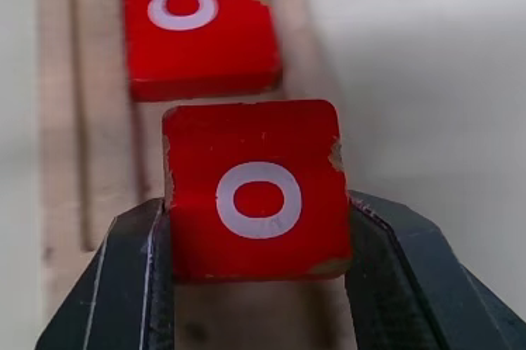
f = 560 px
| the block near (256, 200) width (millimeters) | 29 |
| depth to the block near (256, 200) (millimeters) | 91 |
